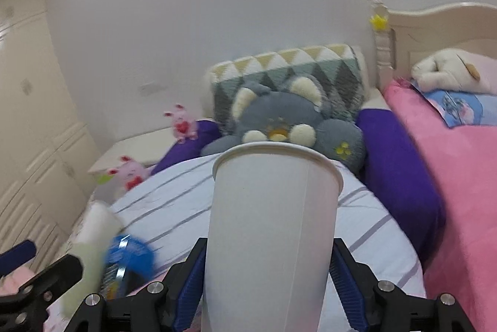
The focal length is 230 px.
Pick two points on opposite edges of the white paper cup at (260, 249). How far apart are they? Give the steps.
True span ≈ 5.3 cm
Edges: (207, 245), (330, 255)
Apparent span = sqrt((330 - 207)^2 + (255 - 245)^2) = 123 px
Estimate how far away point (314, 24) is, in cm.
81.5
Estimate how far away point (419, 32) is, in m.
0.68
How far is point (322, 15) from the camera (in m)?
0.78
